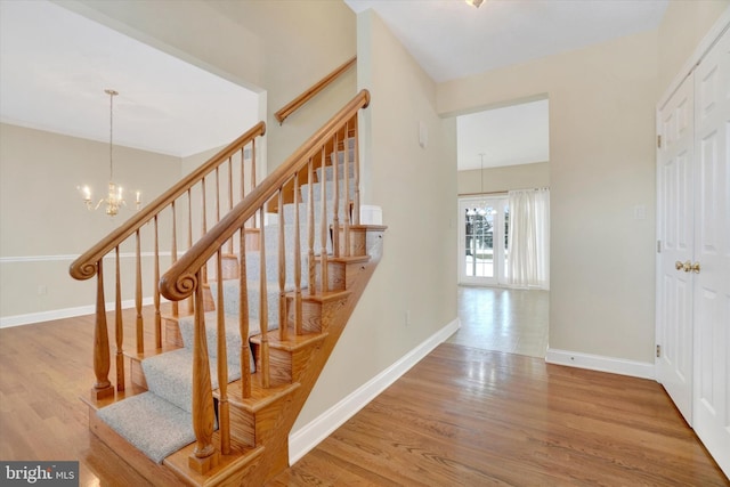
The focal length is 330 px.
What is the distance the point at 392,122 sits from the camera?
2.43 meters

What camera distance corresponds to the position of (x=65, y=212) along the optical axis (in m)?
4.69

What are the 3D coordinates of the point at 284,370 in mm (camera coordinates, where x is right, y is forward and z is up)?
(-375, 1530, -591)

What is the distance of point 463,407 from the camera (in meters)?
2.08

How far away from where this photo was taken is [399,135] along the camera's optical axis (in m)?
2.52

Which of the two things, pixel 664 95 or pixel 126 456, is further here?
pixel 664 95

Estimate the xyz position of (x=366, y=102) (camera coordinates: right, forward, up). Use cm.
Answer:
(1, 216, 93)

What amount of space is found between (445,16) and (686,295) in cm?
232

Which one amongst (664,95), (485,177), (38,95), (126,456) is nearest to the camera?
(126,456)

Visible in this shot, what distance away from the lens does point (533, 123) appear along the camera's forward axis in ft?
15.0

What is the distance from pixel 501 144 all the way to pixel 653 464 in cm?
493

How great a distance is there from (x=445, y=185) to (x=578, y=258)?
1.42 meters

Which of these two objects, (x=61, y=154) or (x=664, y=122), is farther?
(x=61, y=154)

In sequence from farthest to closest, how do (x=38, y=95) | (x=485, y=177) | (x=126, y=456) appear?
1. (x=485, y=177)
2. (x=38, y=95)
3. (x=126, y=456)

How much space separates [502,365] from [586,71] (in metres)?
2.51

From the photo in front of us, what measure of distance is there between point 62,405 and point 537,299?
612 centimetres

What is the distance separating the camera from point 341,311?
6.11 feet

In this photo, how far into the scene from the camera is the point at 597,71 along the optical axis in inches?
104

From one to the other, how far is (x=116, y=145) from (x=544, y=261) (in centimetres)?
799

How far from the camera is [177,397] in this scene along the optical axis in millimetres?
1650

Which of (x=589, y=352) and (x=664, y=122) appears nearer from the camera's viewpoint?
(x=664, y=122)

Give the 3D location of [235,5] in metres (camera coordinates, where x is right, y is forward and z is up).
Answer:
(-1.05, 2.66, 1.93)

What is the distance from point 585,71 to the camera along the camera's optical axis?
8.77ft
